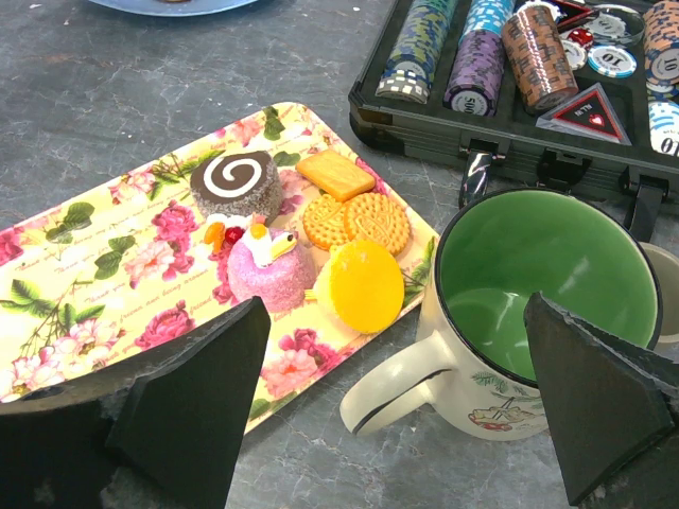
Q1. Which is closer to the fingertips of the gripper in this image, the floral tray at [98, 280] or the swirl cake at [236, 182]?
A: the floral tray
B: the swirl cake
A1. B

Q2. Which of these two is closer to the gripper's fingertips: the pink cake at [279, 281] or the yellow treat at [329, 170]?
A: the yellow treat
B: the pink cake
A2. B

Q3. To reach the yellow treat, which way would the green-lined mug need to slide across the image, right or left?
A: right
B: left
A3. B

